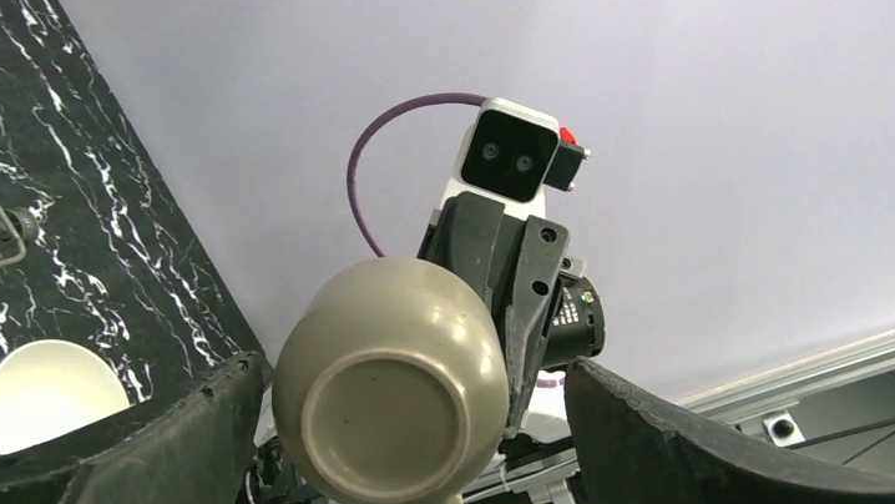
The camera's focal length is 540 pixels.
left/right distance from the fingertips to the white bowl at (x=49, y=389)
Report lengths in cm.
27.8cm left, approximately.
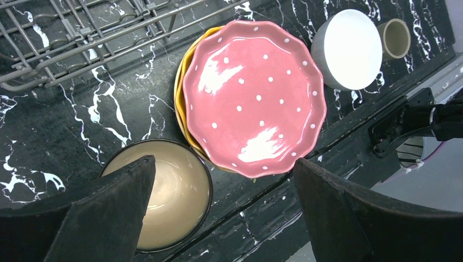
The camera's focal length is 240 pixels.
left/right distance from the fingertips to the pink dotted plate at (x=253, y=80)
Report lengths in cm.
3.6cm right, approximately.
